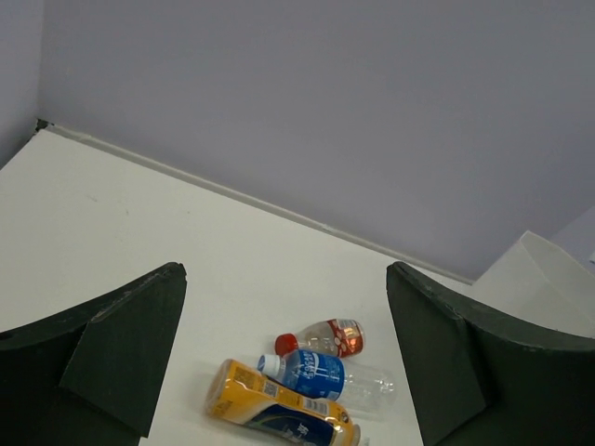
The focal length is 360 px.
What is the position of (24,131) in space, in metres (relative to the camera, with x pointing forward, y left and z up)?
(0.634, 0.486, 0.171)

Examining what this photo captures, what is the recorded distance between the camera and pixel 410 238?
0.93 m

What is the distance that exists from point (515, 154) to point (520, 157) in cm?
1.6

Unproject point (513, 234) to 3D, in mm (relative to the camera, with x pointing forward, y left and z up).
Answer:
(938, -555, -17)

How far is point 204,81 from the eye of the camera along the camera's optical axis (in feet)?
2.10

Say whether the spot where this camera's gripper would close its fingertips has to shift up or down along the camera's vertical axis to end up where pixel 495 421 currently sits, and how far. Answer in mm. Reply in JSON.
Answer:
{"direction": "down", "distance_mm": 22}

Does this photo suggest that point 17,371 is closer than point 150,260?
Yes

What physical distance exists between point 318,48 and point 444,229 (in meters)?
0.54

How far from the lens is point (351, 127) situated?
2.350 feet

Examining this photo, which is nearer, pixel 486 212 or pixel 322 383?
pixel 322 383

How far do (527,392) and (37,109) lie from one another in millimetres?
818

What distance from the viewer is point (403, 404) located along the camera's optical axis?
59.4 cm

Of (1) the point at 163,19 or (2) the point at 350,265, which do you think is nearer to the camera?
(1) the point at 163,19

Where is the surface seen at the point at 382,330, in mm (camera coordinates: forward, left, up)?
(699, -159, -197)

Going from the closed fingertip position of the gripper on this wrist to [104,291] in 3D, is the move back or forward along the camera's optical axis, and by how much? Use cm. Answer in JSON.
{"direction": "forward", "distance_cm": 33.0}

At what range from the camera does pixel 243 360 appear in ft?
1.67

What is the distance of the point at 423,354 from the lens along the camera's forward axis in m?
0.11

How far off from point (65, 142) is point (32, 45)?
154mm

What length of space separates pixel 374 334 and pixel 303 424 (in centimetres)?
28.4

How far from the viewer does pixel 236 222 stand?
71.3 cm

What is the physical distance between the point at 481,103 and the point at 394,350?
50.1 centimetres

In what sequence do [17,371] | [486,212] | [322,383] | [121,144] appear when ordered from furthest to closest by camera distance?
[486,212] > [121,144] > [322,383] > [17,371]

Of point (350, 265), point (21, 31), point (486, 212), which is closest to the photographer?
point (21, 31)

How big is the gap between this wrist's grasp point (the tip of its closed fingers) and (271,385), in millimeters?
336

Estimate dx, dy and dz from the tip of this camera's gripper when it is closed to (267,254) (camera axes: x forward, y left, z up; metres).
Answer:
(0.541, 0.056, -0.033)

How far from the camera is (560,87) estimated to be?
0.69m

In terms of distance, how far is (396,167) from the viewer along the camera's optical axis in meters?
0.78
